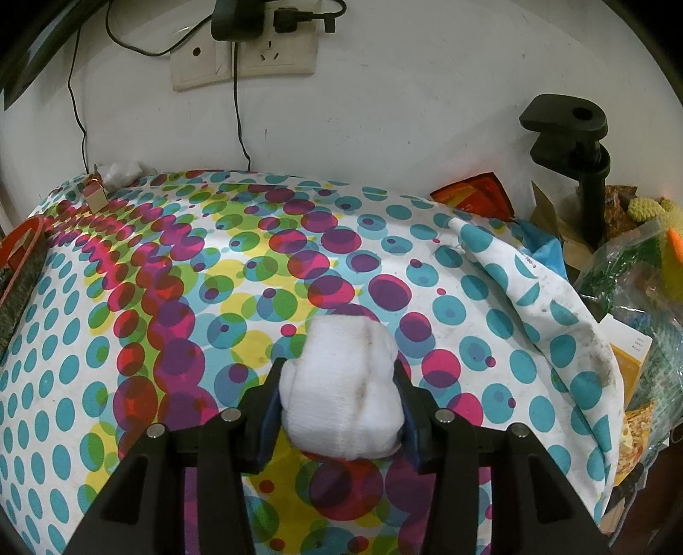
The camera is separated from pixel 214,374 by 5 inches.
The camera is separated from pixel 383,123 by 9 inches.
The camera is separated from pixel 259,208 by 8 inches.
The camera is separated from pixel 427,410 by 3 inches.
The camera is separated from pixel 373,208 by 9 inches.
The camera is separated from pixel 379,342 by 4 inches.
